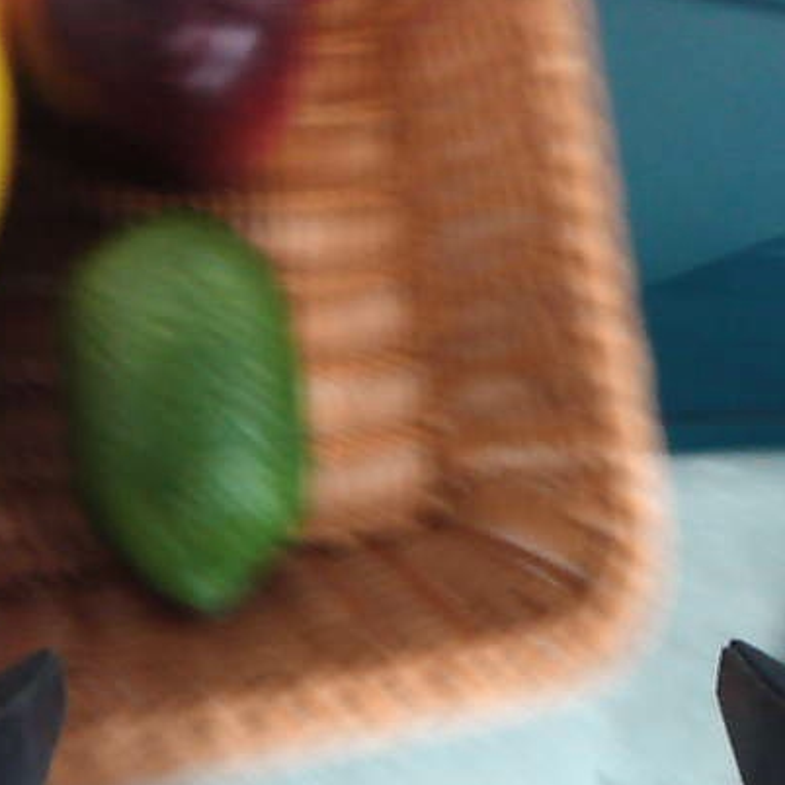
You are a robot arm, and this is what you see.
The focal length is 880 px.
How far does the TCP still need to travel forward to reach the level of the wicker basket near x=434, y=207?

Looks like 5.8 in.

